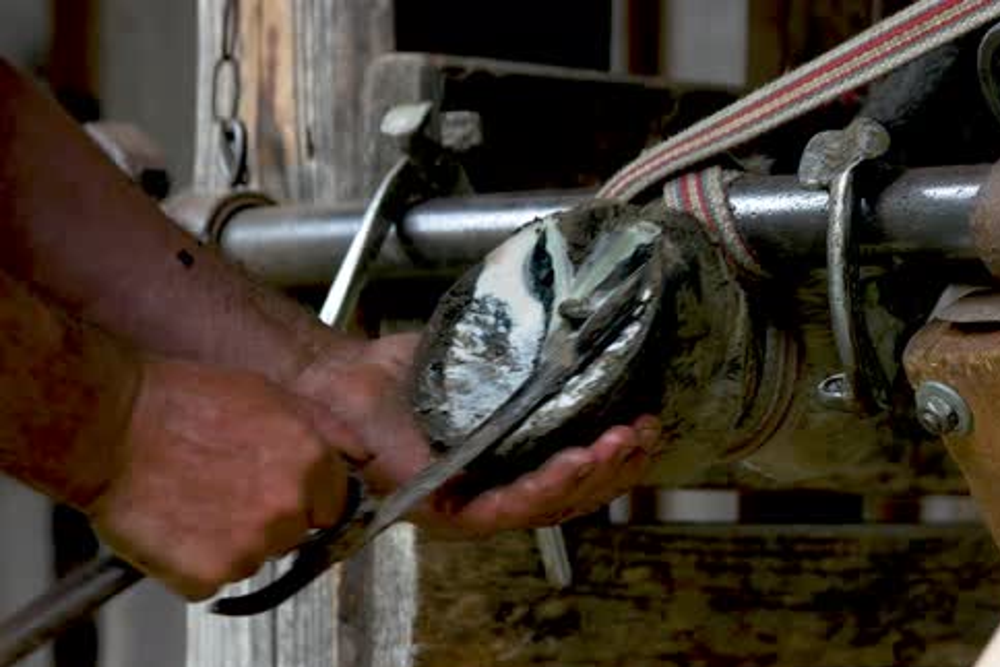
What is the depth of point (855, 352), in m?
1.423
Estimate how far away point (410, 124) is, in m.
1.701
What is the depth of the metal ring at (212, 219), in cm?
180.5
